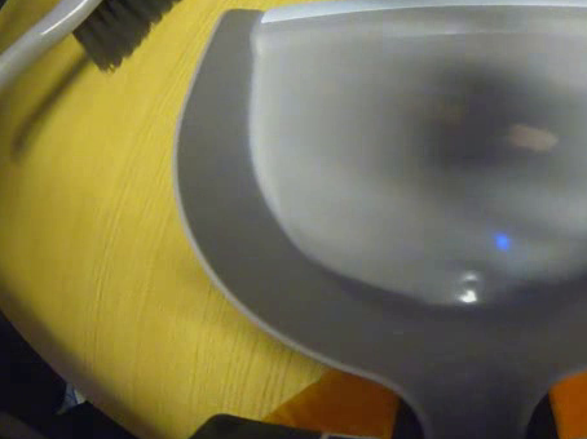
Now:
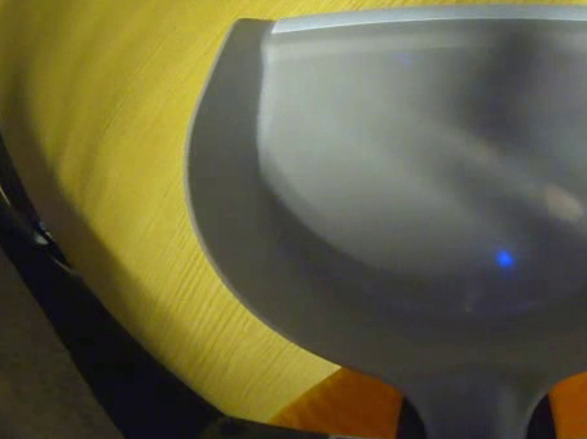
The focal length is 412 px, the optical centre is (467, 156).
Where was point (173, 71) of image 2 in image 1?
[153, 212]
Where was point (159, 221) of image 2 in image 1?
[205, 385]
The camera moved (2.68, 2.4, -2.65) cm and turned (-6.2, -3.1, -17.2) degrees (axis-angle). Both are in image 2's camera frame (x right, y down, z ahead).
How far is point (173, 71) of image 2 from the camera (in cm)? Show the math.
In image 1: (153, 212)
Lens distortion: too large to triangulate
Depth by eye ≈ 18.6 cm
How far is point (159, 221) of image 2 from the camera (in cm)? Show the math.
In image 1: (205, 385)
Lens distortion: too large to triangulate
Depth by eye ≈ 17.2 cm
